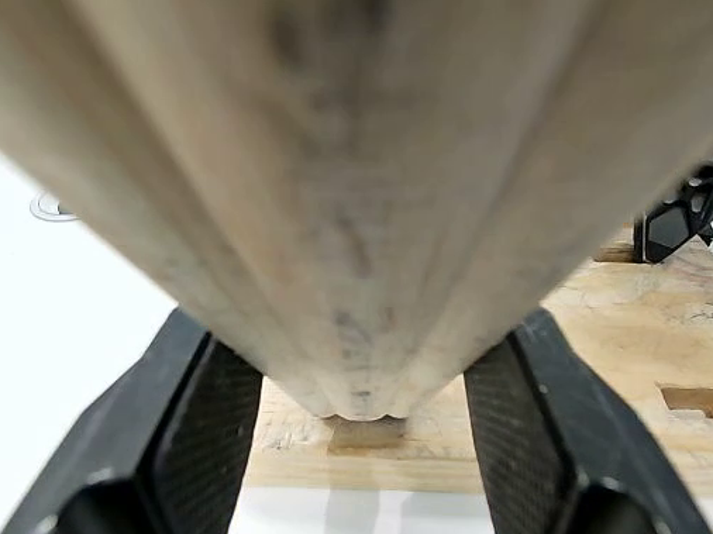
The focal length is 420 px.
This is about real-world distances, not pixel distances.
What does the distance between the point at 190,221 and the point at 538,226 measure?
0.038m

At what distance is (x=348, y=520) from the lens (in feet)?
0.475

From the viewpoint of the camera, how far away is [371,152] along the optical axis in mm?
37

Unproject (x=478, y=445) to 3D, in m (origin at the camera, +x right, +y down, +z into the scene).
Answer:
(0.023, 0.033, 0.078)

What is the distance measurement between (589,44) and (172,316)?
6.7 cm

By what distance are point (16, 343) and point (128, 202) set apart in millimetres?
212

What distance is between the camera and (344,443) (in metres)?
0.125

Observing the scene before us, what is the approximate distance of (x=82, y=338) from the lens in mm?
206

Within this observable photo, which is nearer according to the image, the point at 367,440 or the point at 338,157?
the point at 338,157

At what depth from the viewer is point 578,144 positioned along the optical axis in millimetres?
37

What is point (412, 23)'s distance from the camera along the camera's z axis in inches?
1.19

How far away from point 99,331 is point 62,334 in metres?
0.016

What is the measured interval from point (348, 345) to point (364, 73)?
0.140ft

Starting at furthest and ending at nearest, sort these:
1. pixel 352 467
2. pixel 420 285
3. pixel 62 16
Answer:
pixel 352 467
pixel 420 285
pixel 62 16

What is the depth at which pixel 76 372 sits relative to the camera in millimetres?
193

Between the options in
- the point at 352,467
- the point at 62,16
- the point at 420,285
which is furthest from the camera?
the point at 352,467

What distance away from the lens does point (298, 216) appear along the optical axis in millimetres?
44

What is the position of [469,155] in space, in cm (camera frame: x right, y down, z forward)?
(1.0, -1.0, 3.8)

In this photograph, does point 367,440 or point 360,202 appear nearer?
point 360,202

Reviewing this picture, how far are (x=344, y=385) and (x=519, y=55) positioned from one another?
0.211ft

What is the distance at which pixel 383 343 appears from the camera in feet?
0.214

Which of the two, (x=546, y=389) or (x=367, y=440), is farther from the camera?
(x=367, y=440)

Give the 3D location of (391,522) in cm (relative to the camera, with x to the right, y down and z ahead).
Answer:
(1.2, 8.7, 14.5)
